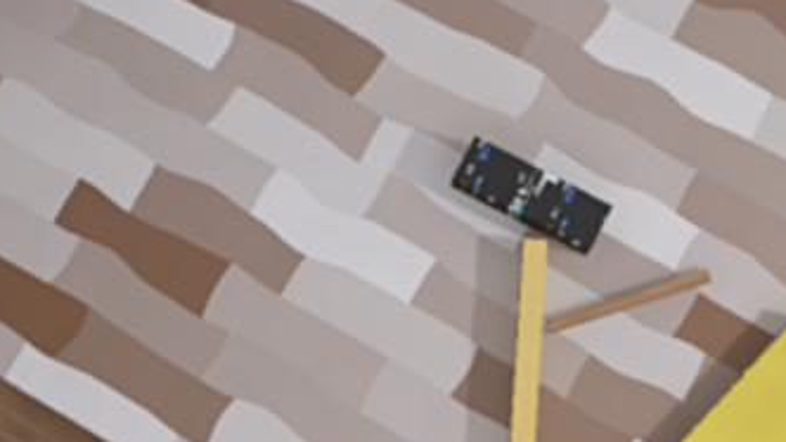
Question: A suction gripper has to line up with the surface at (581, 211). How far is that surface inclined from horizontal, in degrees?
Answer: 0

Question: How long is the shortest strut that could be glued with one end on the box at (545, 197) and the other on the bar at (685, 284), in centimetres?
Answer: 3

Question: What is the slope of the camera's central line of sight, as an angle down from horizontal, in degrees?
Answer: 76

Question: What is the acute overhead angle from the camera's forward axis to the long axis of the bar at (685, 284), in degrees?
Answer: 69

